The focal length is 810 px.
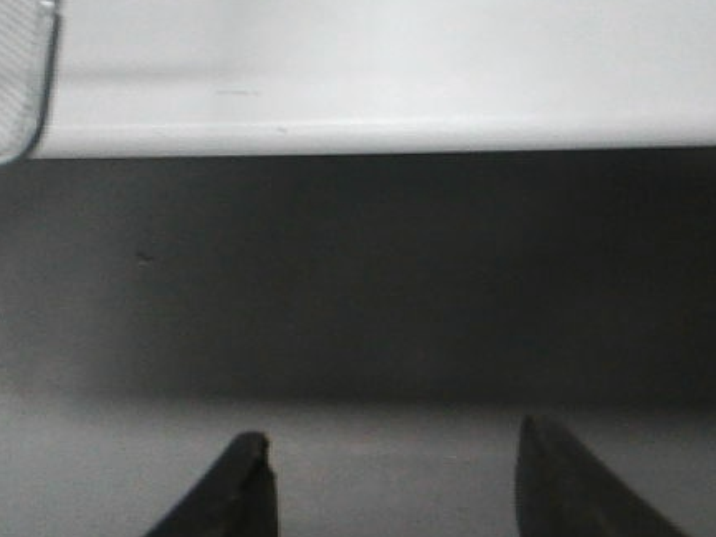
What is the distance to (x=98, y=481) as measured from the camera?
3.777ft

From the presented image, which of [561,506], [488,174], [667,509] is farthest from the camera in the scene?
[488,174]

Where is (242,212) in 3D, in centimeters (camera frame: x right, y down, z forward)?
(-17.1, -8.3, 120.9)

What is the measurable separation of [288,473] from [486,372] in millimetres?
301

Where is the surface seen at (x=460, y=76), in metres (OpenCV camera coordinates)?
(0.047, -0.088, 0.370)

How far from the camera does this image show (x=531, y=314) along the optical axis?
1.089 meters

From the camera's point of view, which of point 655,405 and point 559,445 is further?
point 655,405

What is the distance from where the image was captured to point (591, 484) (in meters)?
0.091

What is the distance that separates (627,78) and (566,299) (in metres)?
0.754

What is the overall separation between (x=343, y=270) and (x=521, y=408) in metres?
0.314

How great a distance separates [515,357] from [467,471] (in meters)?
0.162

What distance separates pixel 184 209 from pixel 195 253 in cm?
7.2

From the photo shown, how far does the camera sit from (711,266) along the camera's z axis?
103.9cm

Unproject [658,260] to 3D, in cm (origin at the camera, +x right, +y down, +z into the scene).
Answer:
(39.5, -1.1, 106.1)

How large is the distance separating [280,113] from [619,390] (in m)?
0.785

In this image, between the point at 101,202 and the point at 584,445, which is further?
the point at 101,202

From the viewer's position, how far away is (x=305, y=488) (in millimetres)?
1100

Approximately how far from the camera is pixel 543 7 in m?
0.371

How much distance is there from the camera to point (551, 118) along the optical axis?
35.8 cm

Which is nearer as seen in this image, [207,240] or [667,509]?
[667,509]

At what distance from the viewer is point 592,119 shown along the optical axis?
35.4 centimetres

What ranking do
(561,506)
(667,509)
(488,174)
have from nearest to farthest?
1. (561,506)
2. (667,509)
3. (488,174)

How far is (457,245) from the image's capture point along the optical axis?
113.5cm
